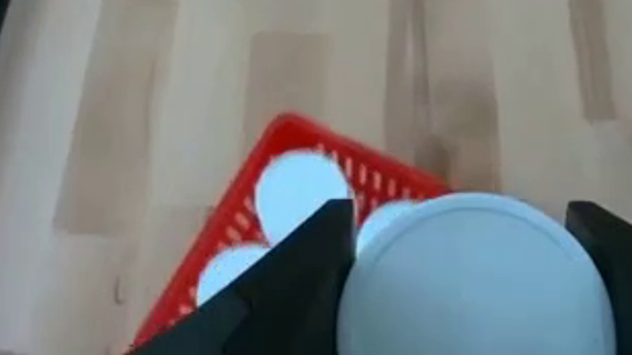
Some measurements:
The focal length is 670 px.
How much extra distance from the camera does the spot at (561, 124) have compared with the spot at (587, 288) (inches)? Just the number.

9.7

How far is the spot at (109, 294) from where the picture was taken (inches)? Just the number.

13.0

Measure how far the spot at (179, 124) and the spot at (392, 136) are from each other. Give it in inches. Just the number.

4.4

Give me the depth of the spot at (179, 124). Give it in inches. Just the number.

14.0

